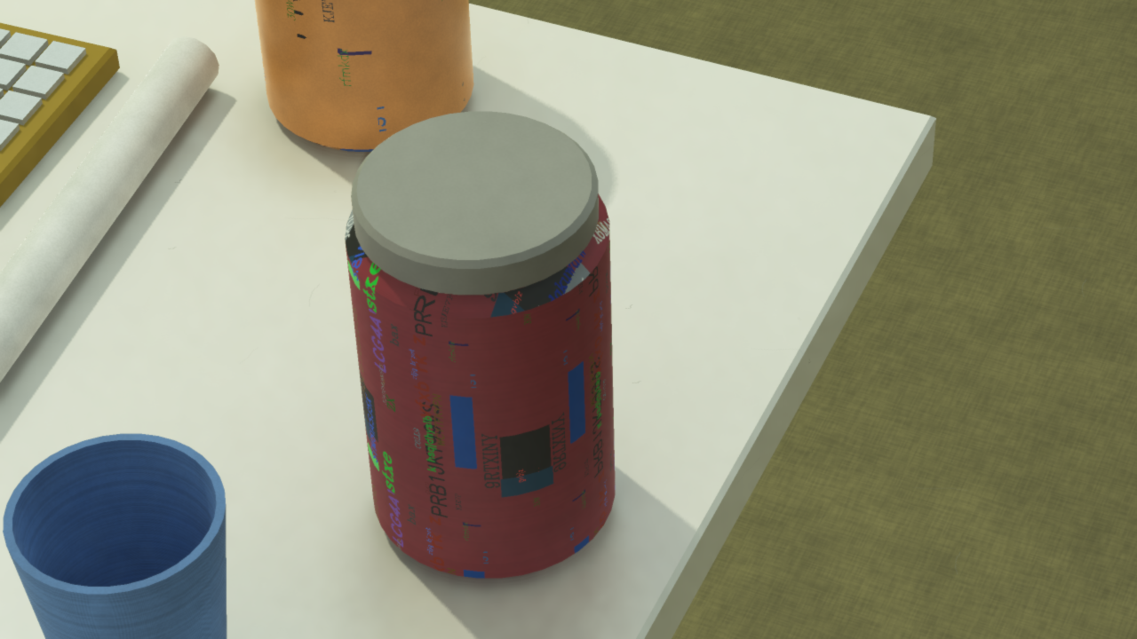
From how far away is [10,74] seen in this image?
1142 mm

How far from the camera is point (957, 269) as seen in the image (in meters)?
2.062

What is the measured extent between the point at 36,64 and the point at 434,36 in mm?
185

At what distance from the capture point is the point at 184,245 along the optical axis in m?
1.080

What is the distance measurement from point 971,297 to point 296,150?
1008mm

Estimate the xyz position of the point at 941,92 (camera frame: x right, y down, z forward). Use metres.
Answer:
(0.314, -0.191, 2.229)

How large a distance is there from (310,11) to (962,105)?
4.022ft

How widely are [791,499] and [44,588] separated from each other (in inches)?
43.91

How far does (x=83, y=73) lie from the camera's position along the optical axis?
1.146m

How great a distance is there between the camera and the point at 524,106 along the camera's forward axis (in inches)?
45.00

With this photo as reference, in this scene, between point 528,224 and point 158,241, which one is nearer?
point 528,224

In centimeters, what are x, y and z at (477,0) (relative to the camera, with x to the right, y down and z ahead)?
(-8.1, -28.3, 234.7)

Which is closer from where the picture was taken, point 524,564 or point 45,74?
point 524,564

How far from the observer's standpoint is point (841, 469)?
1903 millimetres

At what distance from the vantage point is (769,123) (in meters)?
1.130

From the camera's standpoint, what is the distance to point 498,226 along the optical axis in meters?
0.852

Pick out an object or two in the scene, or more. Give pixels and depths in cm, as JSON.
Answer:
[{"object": "jar", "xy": [484, 342], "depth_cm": 85.6}]

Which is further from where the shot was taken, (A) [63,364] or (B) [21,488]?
(A) [63,364]
